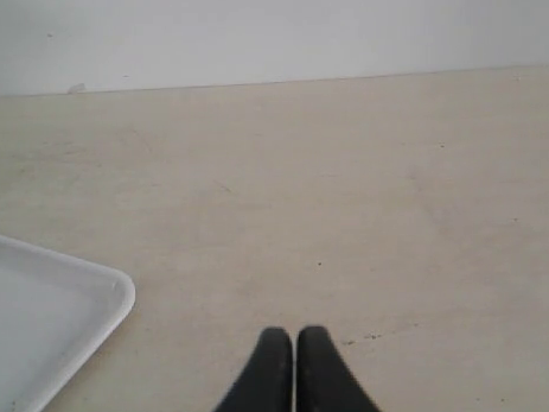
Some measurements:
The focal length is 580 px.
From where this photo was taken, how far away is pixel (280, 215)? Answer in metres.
Close to 0.447 metres.
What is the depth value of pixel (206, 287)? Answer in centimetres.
Estimated at 38.6 centimetres.
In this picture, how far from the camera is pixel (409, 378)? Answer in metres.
Roughly 0.315 metres.
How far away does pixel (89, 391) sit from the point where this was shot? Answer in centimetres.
The camera is 32.6 centimetres from pixel (89, 391).
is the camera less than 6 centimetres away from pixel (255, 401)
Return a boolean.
False
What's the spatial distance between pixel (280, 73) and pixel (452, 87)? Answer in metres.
About 0.187 metres.
